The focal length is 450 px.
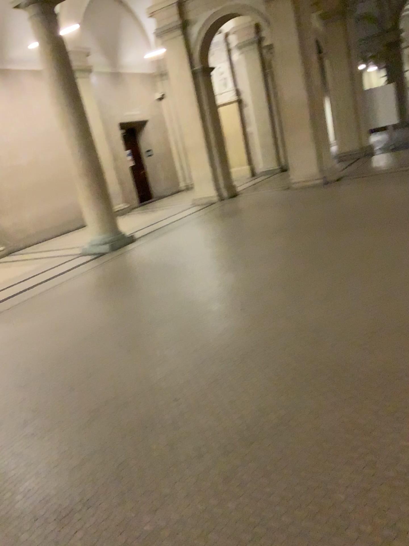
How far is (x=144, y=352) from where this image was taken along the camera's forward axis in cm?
349

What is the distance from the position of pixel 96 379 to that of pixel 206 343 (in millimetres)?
835

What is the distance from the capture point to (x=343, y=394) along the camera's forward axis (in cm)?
237

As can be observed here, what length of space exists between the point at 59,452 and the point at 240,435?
988 mm

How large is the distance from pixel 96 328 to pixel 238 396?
2.08 m

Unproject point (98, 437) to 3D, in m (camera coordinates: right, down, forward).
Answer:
(-0.58, 0.93, 2.49)

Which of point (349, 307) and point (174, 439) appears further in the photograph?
point (349, 307)

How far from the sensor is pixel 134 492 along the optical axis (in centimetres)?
201

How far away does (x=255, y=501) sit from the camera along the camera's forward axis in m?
1.81

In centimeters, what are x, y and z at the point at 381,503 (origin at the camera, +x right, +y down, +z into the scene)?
(65, 87, 167)

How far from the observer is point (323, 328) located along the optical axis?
319cm

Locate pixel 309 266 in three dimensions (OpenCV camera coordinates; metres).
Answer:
(1.07, 0.00, 4.61)

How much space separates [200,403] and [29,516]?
1.01 metres

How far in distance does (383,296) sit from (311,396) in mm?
1437

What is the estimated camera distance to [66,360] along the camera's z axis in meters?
3.66

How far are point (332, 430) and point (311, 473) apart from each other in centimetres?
29

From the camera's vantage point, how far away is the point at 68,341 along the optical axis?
4.09 metres

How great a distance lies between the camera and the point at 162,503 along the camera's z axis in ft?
6.26

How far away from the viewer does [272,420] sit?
2.29 m
